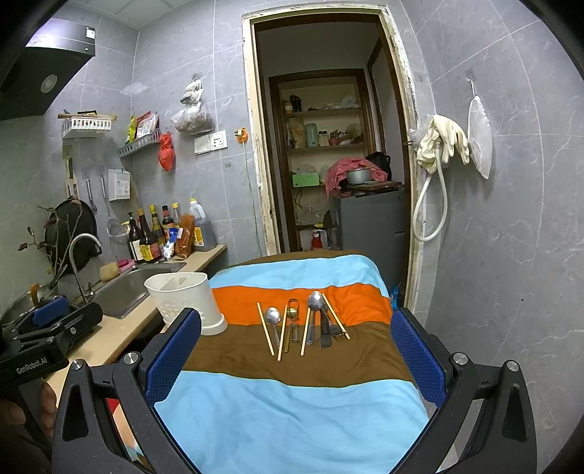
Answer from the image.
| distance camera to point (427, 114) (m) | 0.752 |
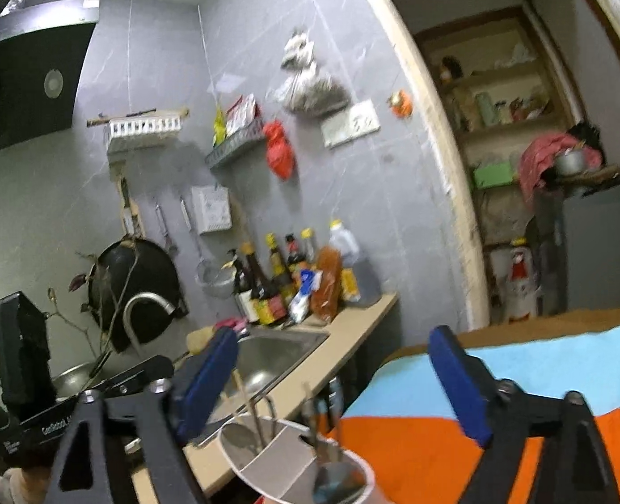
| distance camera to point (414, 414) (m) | 0.302 |
